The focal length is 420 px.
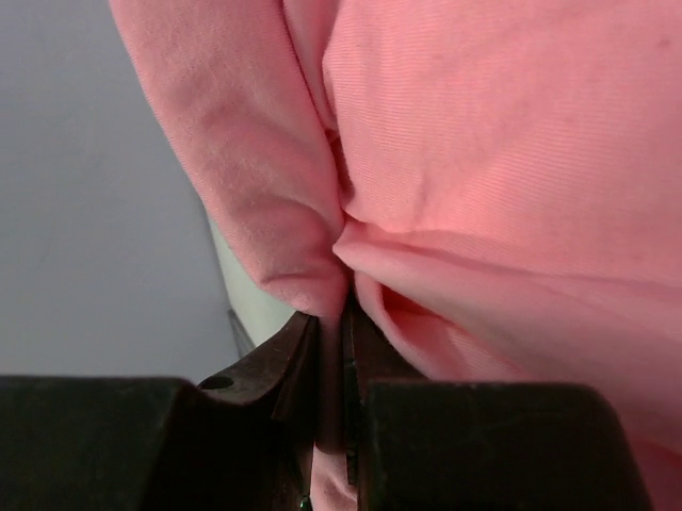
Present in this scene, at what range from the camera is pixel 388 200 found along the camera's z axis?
3.84 inches

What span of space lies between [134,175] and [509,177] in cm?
48.0

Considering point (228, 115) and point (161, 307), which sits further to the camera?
point (161, 307)

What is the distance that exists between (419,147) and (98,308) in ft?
1.659

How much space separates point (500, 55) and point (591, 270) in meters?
0.034

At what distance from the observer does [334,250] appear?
0.395ft

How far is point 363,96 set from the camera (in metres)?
0.091

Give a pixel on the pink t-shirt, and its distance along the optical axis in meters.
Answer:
(448, 160), 0.077 meters

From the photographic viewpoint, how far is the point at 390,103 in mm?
85

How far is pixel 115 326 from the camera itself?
492mm

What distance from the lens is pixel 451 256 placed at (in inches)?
3.33

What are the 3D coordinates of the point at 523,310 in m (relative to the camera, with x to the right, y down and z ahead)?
(0.029, 0.010, 0.070)

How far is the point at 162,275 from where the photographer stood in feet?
1.654

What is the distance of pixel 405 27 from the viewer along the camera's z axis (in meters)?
0.075

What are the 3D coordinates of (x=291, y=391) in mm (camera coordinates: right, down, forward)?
(-10, 23, 70)

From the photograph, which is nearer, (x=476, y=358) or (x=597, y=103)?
(x=597, y=103)

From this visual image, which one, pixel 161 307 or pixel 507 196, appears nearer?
pixel 507 196

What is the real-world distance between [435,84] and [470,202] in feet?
0.072
